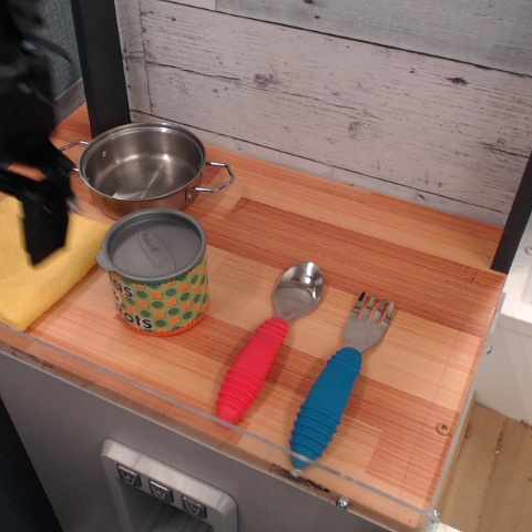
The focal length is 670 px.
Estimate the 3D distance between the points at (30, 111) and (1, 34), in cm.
4.6
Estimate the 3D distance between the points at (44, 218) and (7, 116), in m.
0.055
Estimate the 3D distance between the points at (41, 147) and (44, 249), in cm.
5.6
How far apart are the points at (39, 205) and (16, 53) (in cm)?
7.8
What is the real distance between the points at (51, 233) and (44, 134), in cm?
5.5
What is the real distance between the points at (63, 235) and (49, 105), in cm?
7.3
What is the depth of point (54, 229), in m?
0.385
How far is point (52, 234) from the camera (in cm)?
38.4
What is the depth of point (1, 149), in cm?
35.1
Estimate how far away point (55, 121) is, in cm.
38.1
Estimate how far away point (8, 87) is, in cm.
34.0
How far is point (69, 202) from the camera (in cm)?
35.7
